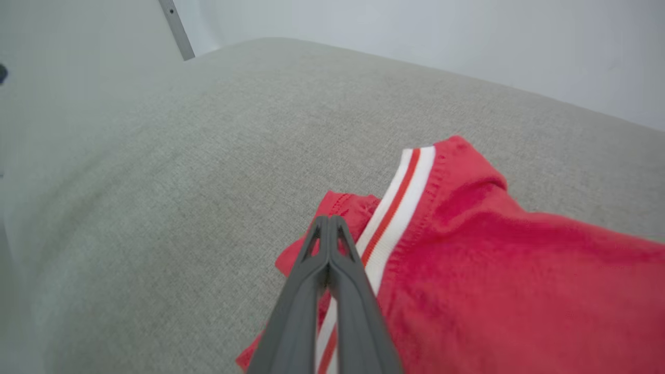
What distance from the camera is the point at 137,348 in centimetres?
11.9

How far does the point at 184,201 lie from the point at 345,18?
596mm

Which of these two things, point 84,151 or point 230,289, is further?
point 84,151

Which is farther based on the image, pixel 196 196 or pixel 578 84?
pixel 578 84

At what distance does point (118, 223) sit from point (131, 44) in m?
0.881

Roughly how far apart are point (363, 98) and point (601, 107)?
43.1 cm

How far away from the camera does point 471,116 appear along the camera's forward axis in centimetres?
21.2

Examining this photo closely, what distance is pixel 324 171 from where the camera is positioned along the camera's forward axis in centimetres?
17.5

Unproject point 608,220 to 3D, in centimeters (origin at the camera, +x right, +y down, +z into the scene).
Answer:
(15.6, 1.9, 13.8)

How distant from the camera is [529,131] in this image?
0.653 ft

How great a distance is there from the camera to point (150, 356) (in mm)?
116

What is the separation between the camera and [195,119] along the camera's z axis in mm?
219

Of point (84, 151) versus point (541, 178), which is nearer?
point (541, 178)

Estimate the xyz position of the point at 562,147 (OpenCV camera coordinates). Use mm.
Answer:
(169, -29, 184)

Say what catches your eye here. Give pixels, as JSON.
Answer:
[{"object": "red cloth", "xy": [493, 259]}]

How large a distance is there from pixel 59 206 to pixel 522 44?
0.613 meters

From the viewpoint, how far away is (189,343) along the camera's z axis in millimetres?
119

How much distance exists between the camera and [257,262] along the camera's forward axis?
0.140 meters
